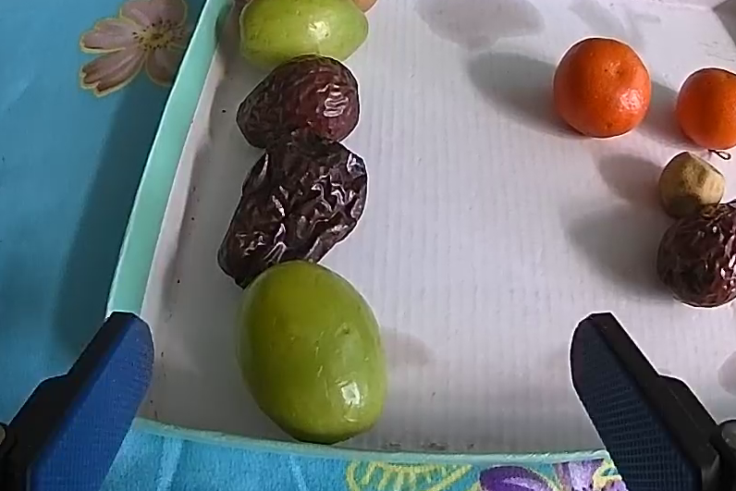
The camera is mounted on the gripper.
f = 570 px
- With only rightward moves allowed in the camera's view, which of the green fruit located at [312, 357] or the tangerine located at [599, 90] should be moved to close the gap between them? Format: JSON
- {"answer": "the green fruit"}
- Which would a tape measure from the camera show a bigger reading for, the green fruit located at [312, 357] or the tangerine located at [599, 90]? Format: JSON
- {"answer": "the tangerine"}
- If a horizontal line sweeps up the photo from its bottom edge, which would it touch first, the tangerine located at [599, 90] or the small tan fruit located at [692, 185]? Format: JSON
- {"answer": "the small tan fruit"}
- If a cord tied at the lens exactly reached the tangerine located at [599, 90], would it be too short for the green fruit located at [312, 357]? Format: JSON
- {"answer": "no"}
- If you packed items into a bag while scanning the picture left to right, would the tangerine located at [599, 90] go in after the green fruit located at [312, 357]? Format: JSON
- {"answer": "yes"}
